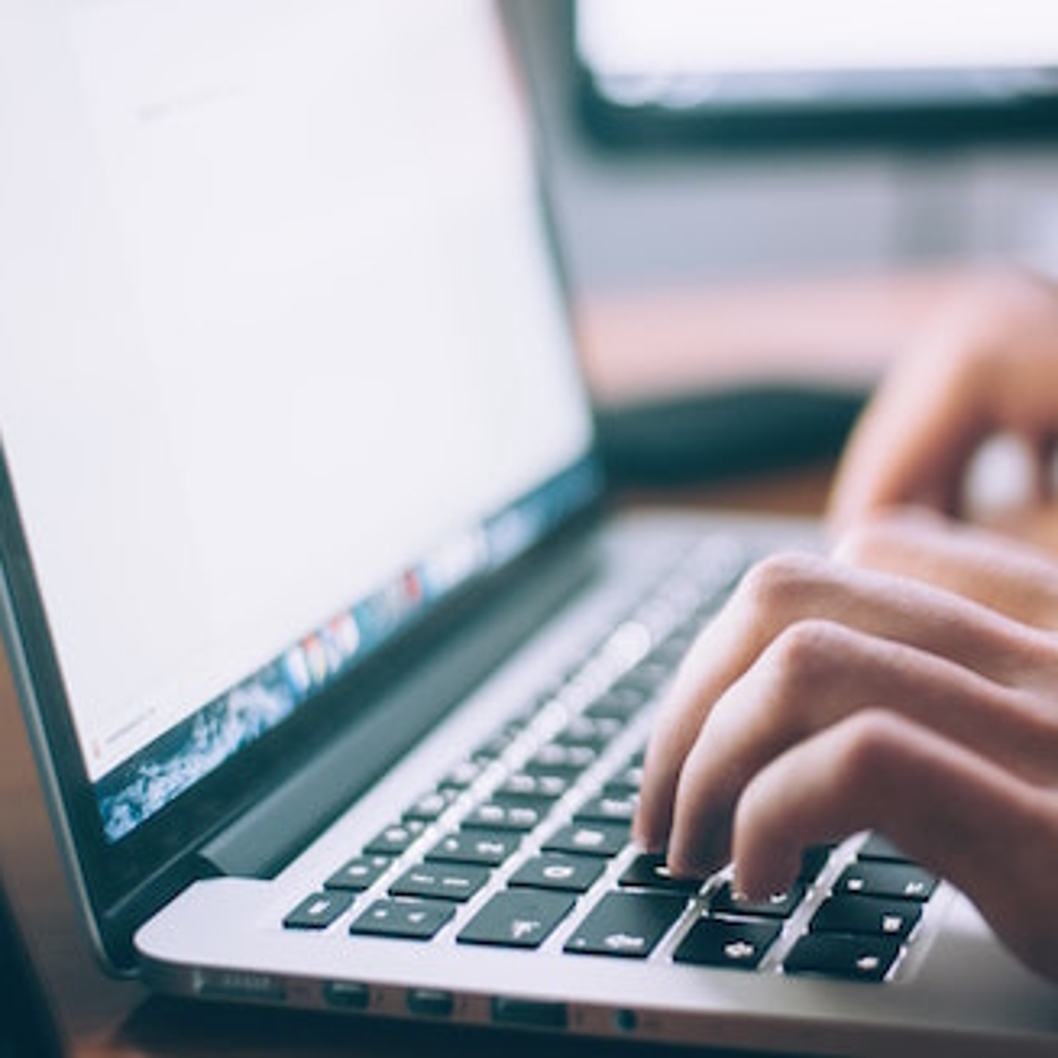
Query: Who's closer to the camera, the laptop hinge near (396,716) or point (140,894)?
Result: Point (140,894)
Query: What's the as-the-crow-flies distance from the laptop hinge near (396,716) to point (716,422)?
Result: 0.247 m
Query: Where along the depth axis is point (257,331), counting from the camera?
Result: 0.565 m
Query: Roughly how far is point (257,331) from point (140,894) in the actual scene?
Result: 0.120 m
